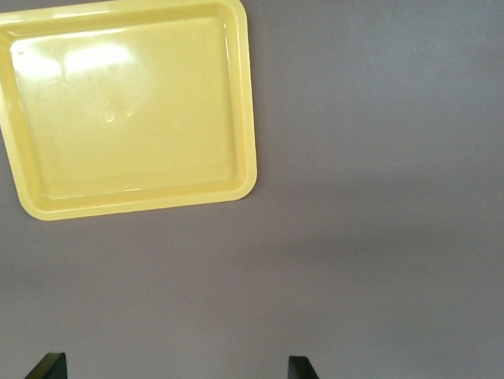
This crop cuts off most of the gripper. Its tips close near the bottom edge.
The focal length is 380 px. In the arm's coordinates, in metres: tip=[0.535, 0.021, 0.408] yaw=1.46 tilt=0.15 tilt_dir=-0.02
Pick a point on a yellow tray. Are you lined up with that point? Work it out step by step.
Yellow tray: at (18, 185)
Where the gripper would land: (191, 195)
Offset right in the image ≈ -0.240 m
Offset up in the image ≈ 0.020 m
Image right, in the arm's axes = (cos(yaw), sin(yaw)) = (cos(1.46), sin(1.46)) = (0.111, 0.994)
Image up, in the arm's axes = (-sin(yaw), cos(yaw)) = (-0.994, 0.111)
Move = offset right * image right + offset up * image up = -0.240 * (0.111, 0.994) + 0.020 * (-0.994, 0.111) = (-0.047, -0.236) m
Target = tip + move = (0.535, 0.021) + (-0.047, -0.236) = (0.488, -0.215) m
Length of the move = sqrt((-0.047)^2 + (-0.236)^2) = 0.241 m
Lined up (within 0.02 m)? 0.241 >= 0.02, so no
